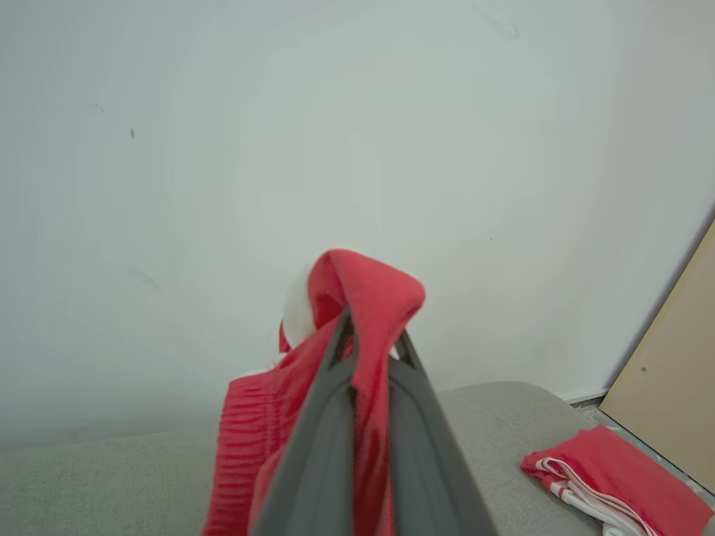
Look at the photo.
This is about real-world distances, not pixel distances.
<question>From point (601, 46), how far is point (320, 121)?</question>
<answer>about 0.516 m</answer>
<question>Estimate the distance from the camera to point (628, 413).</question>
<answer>about 1.204 m</answer>
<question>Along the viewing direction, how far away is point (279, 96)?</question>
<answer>about 0.400 m</answer>
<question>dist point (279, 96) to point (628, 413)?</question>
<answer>about 1.449 m</answer>
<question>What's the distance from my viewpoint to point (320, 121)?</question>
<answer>about 0.433 m</answer>
